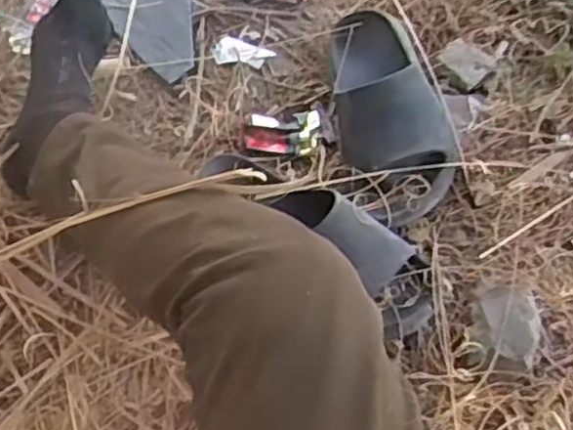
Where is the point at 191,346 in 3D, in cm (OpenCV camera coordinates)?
(-7.0, 9.7, 54.9)

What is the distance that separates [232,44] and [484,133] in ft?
1.03

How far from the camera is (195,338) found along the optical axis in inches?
21.35

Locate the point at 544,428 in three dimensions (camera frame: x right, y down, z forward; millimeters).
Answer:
(245, 205, 746)

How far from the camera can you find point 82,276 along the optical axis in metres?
0.81

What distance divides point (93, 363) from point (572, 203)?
537 mm

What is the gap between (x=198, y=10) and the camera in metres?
0.96

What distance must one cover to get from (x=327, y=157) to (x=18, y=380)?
0.42 meters

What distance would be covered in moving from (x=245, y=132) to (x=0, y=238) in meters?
0.30

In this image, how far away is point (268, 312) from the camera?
514 millimetres

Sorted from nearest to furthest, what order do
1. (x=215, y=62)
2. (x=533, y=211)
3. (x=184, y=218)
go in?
(x=184, y=218), (x=533, y=211), (x=215, y=62)

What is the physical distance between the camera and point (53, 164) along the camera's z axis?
0.77 meters

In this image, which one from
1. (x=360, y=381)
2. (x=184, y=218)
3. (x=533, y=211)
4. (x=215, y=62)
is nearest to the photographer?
(x=360, y=381)

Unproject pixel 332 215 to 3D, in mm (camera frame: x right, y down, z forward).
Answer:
(44, 1, 752)

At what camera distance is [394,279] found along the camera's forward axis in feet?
2.59

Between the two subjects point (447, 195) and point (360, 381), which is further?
point (447, 195)

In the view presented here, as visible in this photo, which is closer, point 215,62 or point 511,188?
point 511,188

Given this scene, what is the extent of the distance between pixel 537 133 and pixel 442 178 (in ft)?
0.48

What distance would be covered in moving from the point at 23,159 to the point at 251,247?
382mm

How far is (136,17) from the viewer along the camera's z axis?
932mm

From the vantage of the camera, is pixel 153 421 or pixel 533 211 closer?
pixel 153 421

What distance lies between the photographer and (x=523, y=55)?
35.83 inches

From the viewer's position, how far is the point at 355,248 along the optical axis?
29.95 inches
